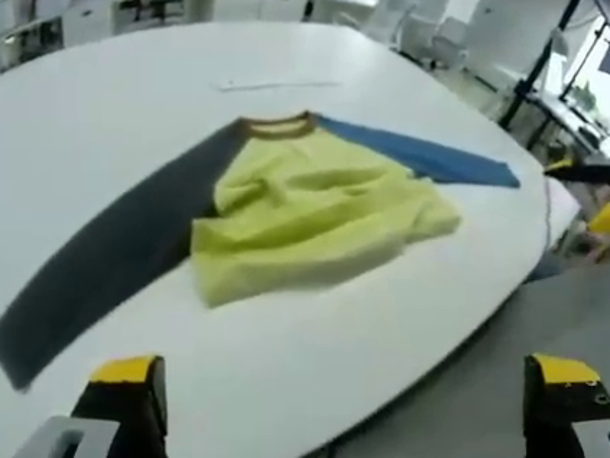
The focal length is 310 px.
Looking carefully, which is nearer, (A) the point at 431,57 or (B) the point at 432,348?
(B) the point at 432,348

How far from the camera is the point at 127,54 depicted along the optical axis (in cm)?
62.5

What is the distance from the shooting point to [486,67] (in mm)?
3760

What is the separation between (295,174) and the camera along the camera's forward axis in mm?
372

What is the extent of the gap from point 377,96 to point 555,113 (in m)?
0.569

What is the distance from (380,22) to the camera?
211.4 cm

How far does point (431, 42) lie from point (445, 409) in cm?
387.6

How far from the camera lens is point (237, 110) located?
19.56 inches

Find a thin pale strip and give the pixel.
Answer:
[278, 83]

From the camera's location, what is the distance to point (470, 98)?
125.31 inches

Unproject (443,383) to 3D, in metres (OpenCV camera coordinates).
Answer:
(0.141, 0.165, 0.271)

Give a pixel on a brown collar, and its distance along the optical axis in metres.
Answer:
(273,124), 0.474 metres

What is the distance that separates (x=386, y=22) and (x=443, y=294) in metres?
2.610

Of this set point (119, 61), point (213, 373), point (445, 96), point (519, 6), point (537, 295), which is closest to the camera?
point (213, 373)

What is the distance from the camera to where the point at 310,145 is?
1.490ft

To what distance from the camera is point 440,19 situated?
125.14 inches

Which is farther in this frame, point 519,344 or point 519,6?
point 519,6

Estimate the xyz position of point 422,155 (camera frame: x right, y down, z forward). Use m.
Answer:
(0.208, -0.133, 0.509)

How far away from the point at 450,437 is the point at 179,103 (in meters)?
0.619
